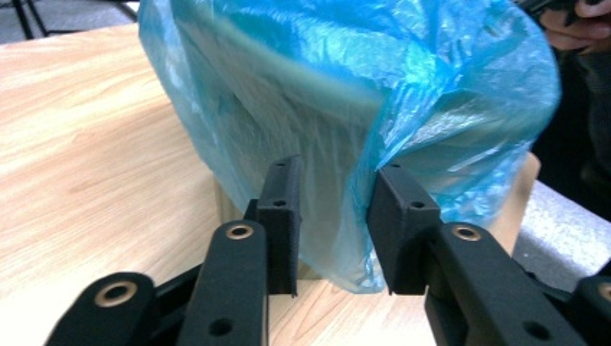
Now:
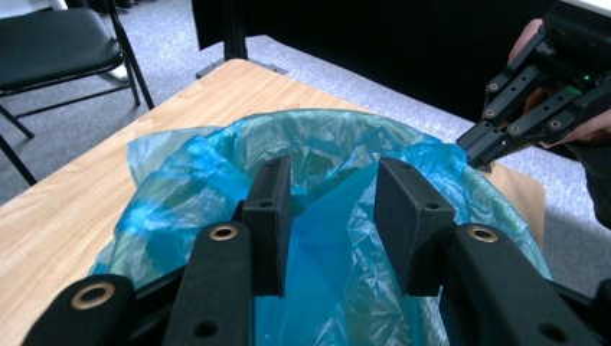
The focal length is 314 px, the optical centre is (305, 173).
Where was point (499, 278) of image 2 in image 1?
on the gripper
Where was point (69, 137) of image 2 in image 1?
hidden
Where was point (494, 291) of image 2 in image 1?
on the gripper
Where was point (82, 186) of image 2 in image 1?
[115, 46]
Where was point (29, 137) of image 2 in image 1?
hidden
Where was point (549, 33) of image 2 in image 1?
out of view
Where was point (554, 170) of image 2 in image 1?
[547, 209]
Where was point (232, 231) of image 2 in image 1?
on the gripper
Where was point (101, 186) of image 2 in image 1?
[132, 51]
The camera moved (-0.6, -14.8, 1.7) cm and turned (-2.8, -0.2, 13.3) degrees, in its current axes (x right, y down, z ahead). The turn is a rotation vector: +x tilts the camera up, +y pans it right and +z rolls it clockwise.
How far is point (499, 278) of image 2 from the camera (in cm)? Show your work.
Match in image 1: it moves with the camera, so can't triangulate
Depth by eye ≈ 5.6 cm
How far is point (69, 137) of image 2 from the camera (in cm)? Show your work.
Match in image 1: hidden, so can't triangulate
Depth by eye ≈ 127.3 cm
